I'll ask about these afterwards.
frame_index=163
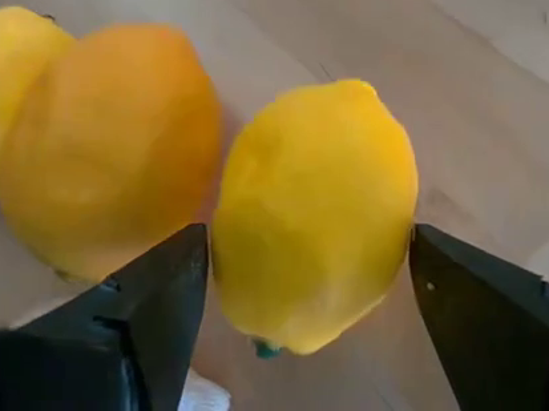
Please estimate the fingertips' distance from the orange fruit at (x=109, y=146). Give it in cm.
5.6cm
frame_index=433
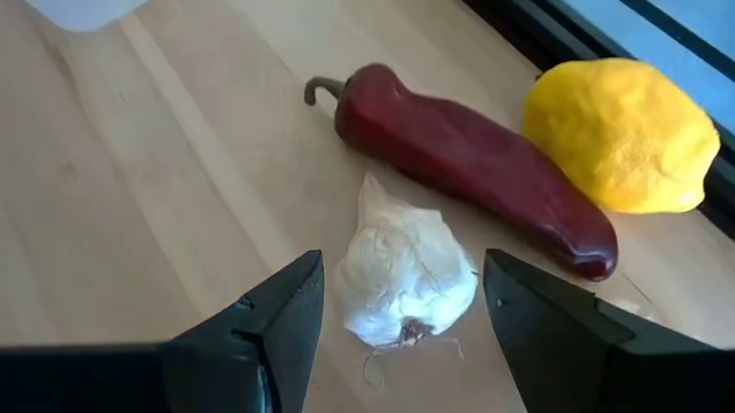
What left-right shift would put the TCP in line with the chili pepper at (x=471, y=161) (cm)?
2.7cm to the right
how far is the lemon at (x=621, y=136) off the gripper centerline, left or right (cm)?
7.5cm to the right
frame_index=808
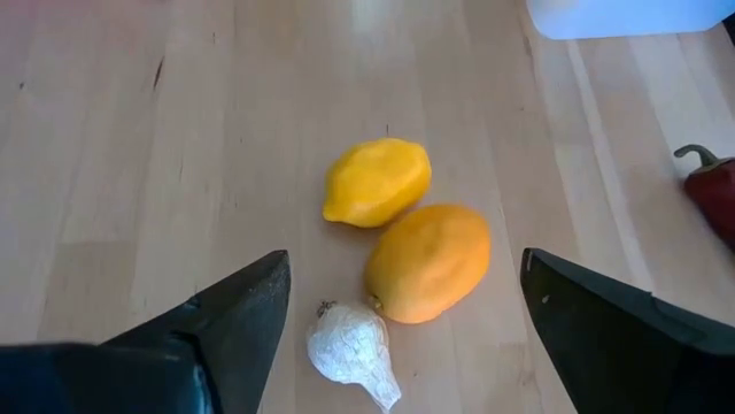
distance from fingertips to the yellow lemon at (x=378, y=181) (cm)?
10.3cm
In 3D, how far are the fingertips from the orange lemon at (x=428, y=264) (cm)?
7.9cm
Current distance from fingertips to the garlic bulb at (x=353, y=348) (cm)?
9.0cm
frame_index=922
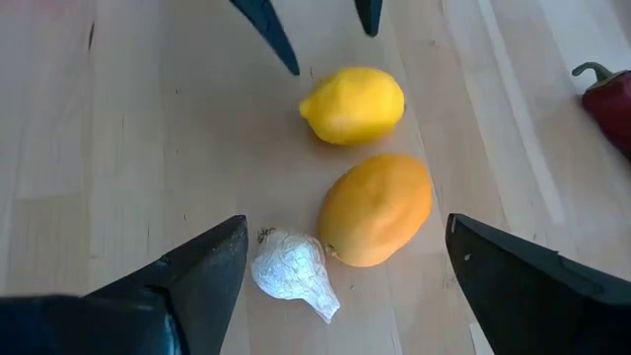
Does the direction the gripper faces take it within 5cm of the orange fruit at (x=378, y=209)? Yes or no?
yes
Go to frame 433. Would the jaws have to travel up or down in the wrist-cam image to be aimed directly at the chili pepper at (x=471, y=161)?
up
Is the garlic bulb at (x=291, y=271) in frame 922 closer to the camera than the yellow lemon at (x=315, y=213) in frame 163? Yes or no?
no
